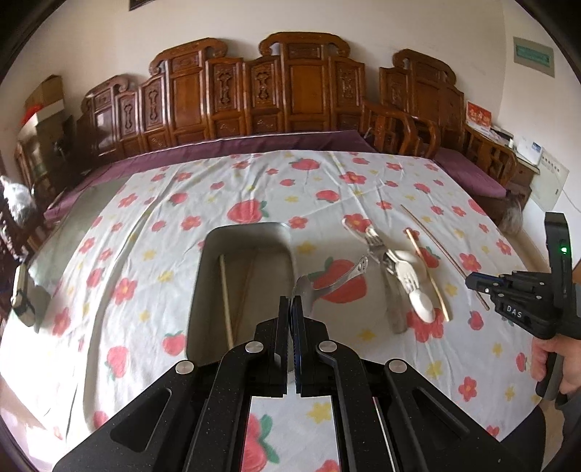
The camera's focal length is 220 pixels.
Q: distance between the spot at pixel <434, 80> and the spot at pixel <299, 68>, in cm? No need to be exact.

90

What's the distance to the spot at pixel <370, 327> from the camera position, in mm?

256

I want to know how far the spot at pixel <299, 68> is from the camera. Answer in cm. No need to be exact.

95

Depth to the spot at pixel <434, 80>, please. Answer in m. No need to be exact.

0.92

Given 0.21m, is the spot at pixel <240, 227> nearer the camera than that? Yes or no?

No.

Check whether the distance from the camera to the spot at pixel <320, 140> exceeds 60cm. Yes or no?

Yes.

